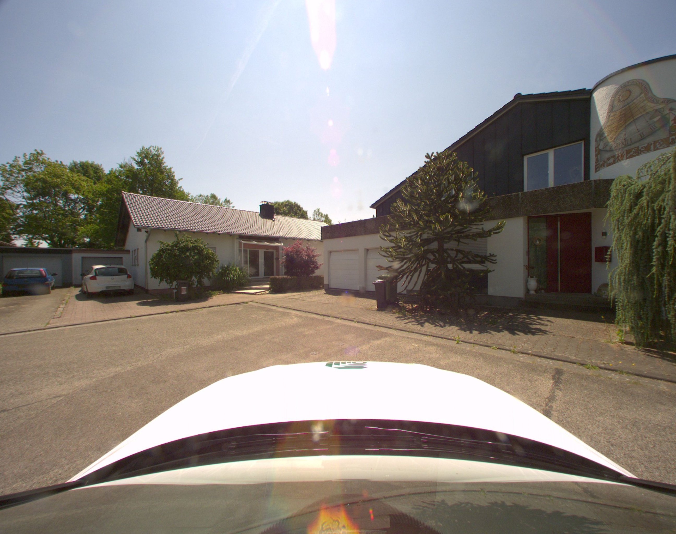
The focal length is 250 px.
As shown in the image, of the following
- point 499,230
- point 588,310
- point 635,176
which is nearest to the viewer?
point 635,176

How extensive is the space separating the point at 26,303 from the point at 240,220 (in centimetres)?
1127

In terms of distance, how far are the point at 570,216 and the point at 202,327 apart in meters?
11.4

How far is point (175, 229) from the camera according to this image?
13825 millimetres

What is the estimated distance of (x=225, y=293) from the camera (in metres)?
13.9

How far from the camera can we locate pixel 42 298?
1257 cm

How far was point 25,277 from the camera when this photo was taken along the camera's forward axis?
43.6ft

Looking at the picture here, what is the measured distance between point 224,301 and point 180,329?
509 cm

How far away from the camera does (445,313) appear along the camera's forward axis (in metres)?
7.53

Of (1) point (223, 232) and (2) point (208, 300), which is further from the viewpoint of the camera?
(1) point (223, 232)

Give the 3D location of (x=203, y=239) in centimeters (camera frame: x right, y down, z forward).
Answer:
(-861, -161, 1562)

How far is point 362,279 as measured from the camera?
12.7 metres

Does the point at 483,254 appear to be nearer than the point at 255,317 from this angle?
No

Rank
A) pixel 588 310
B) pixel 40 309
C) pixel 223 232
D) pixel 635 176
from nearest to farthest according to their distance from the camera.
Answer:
pixel 635 176
pixel 588 310
pixel 40 309
pixel 223 232

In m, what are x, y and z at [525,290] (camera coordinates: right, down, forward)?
(6.00, 0.81, 8.28)

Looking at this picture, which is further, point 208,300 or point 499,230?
point 208,300

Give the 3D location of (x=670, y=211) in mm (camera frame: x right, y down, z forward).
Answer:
(4156, -671, 3208)

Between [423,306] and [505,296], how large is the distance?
2801 millimetres

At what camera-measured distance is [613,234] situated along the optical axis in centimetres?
463

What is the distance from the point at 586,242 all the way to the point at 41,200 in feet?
185

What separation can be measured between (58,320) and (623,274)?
13728mm

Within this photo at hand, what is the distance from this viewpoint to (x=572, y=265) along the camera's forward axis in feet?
26.3

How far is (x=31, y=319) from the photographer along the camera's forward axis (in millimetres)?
7704
